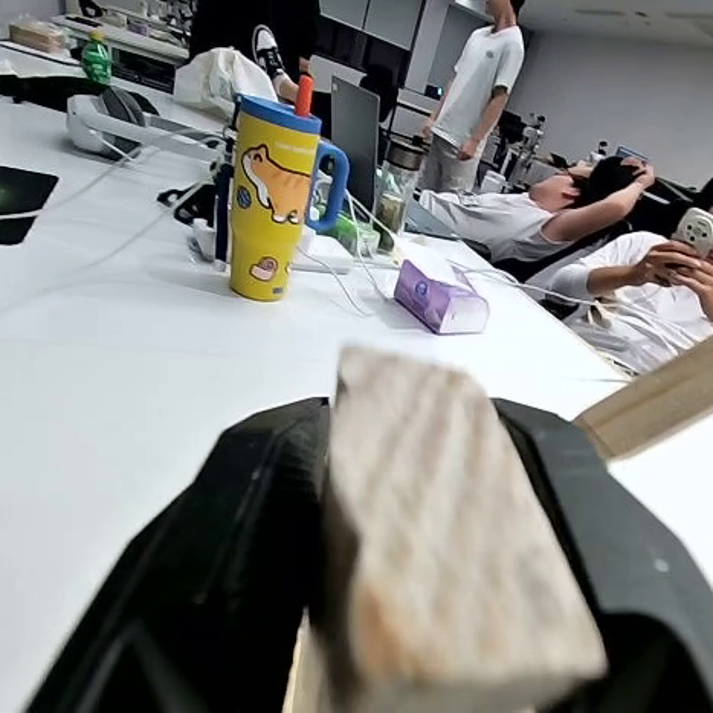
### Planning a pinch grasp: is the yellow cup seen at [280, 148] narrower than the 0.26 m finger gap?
yep

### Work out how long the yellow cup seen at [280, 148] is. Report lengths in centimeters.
about 20.7 cm

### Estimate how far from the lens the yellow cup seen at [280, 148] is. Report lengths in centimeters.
about 47.9 cm

